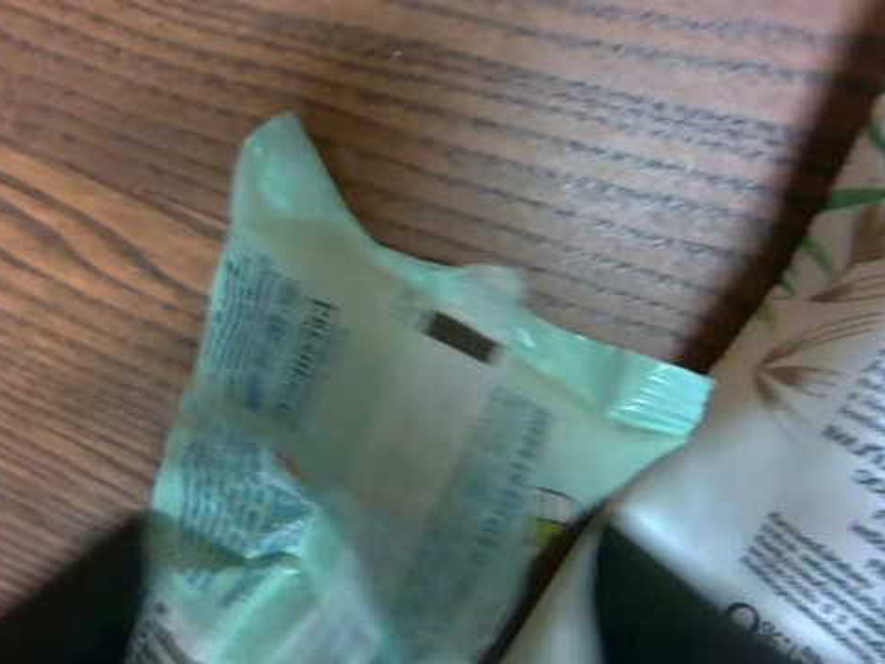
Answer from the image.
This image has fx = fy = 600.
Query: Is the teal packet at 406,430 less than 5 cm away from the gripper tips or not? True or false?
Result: True.
